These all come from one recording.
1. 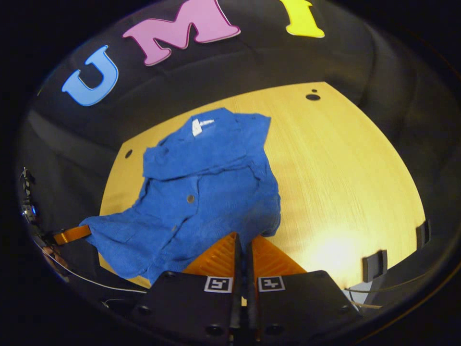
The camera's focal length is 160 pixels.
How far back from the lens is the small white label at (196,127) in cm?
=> It's about 52.0 centimeters away.
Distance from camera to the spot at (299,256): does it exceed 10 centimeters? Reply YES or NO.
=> YES
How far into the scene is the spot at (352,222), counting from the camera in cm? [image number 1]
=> I'd say 21.2 centimeters.
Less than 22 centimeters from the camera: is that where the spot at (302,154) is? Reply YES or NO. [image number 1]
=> NO
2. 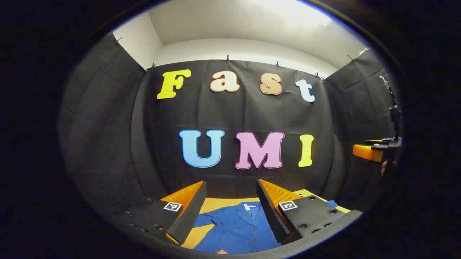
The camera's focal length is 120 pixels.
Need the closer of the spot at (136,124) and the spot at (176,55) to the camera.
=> The nearer one is the spot at (136,124).
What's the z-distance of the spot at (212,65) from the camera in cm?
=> About 84.9 centimeters.
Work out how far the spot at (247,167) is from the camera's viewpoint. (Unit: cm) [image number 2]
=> Around 79.1 centimeters.
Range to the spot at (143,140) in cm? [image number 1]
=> I'd estimate 65.1 centimeters.
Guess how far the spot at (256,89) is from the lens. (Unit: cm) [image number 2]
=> The depth is 83.9 centimeters.
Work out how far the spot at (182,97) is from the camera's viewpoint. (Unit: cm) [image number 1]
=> About 55.2 centimeters from the camera.
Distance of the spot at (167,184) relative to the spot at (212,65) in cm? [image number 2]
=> About 123.7 centimeters.
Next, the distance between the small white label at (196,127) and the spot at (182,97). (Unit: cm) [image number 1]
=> Roughly 19.5 centimeters.
